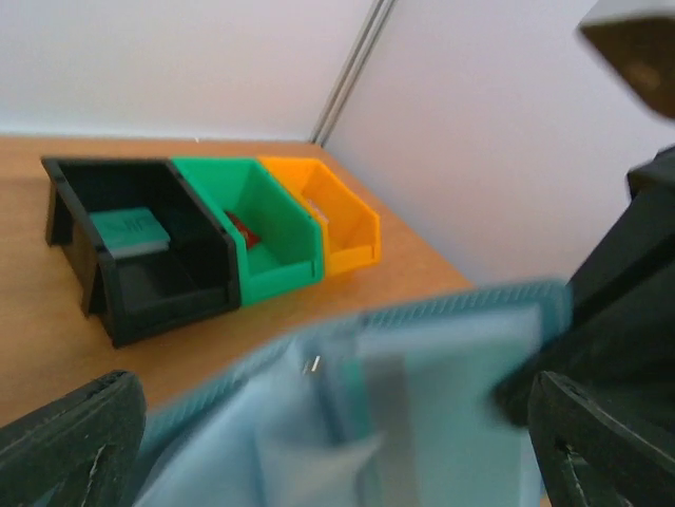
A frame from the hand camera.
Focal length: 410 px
1. Pick the green bin near (280,231) as your reference: is the black bin near (151,256) to the left or to the right in the frame?
(A) right
(B) left
B
2. Would moving the gripper ahead by 300 millimetres leave its fingertips short of the green bin near (280,231)?
(A) No
(B) Yes
B
